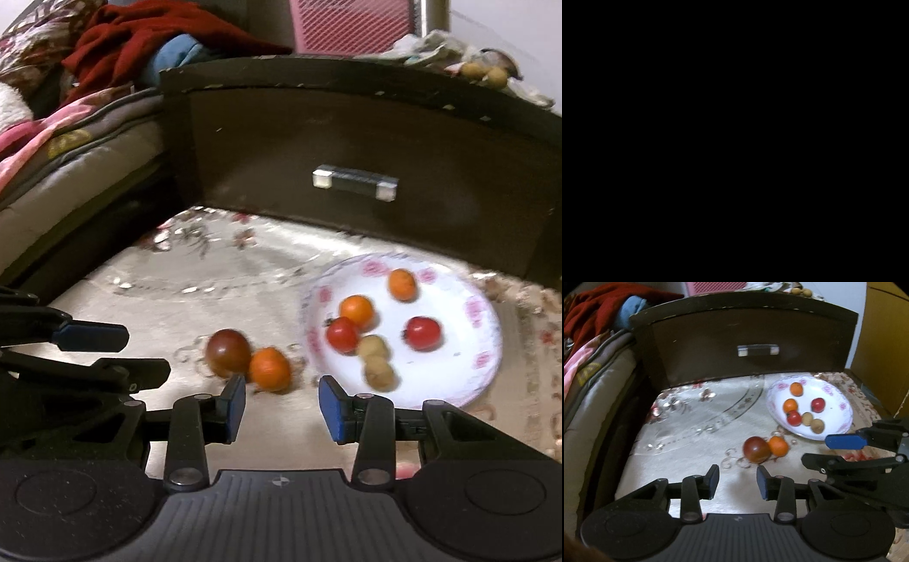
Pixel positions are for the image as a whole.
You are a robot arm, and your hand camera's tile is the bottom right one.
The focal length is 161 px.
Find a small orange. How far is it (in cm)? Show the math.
Position in the image: (778, 446)
Opposite edges: (774, 435), (783, 456)
Size in the image = √((783 − 774)² + (456 − 435)²) = 23 px
Physical size ≈ 3.6 cm
Distance from the camera = focal length × physical size ÷ size in the image = 161 × 3.6 ÷ 23 = 25.2 cm
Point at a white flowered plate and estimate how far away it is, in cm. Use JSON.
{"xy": [838, 402], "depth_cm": 29.8}
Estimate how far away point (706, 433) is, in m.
0.295
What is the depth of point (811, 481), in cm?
9.1
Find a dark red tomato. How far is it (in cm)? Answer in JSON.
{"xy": [756, 449], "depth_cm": 23.3}
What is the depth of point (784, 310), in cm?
25.7
